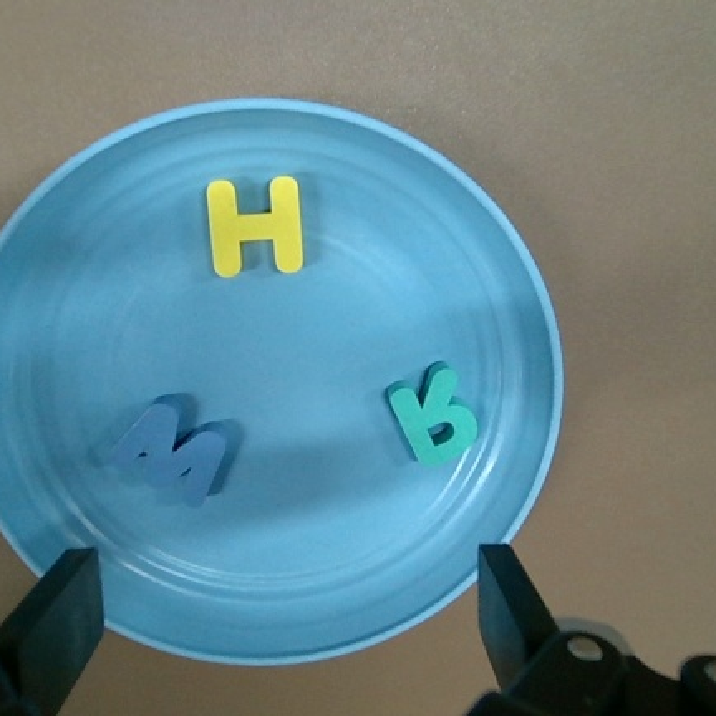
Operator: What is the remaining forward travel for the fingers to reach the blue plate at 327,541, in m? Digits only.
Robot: 0.077
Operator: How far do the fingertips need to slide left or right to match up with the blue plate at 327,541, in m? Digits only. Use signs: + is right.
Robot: +0.009
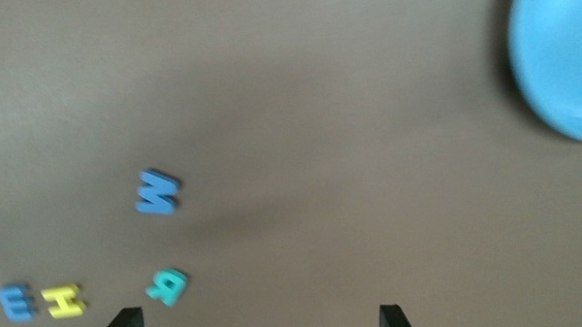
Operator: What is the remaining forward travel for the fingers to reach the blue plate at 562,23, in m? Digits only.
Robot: 0.153
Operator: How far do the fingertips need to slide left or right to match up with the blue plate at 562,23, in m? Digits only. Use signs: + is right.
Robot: +0.220
